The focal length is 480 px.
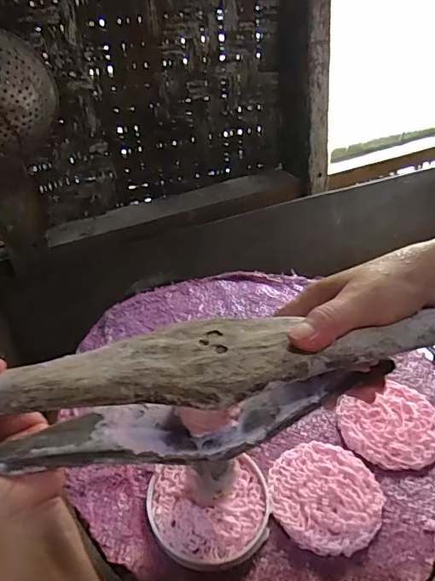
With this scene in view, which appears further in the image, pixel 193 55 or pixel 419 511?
pixel 193 55

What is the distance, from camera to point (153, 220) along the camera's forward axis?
79.4 centimetres

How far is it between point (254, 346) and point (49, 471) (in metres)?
0.142

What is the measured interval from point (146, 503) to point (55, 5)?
655mm

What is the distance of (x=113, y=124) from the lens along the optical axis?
78.4 centimetres

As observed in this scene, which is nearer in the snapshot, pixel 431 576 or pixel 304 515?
pixel 431 576

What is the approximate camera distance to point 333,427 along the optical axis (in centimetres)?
40.7

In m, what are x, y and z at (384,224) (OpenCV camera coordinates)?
(0.299, -0.121, 0.869)

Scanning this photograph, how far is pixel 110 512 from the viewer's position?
352 mm

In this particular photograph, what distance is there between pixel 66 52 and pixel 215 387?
63.1 centimetres

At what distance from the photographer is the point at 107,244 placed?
0.755 meters

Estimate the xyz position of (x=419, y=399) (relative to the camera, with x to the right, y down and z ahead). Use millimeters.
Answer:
(167, 89, 415)

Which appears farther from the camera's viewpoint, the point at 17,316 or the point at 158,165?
the point at 158,165

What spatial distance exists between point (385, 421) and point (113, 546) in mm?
224

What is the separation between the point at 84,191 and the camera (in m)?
0.826

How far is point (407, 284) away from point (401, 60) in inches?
60.93

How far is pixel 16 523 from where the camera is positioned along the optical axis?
0.267 meters

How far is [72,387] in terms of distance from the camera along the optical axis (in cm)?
26.0

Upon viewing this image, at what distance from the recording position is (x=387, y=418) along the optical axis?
402mm

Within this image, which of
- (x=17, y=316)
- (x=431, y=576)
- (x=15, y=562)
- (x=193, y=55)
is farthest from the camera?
(x=193, y=55)

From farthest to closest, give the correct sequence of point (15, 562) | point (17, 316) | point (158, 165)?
point (158, 165) > point (17, 316) > point (15, 562)

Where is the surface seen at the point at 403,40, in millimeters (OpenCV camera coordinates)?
(584, -785, 1465)

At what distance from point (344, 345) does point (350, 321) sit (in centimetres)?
1.5
